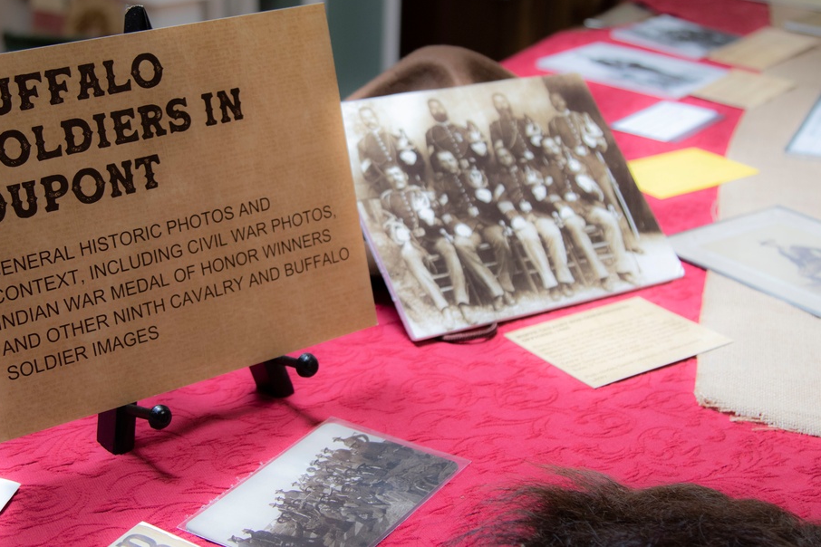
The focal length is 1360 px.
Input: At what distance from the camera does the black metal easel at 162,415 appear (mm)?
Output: The depth is 819mm.
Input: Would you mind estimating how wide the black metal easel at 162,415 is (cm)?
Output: Maybe 13.9cm.
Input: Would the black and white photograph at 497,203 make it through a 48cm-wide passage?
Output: yes
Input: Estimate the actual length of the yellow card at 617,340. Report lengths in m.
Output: It's about 0.157m long.
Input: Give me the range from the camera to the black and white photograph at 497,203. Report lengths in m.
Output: It's about 1.021m away.
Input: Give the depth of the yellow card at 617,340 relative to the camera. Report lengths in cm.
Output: Its depth is about 96.5cm.
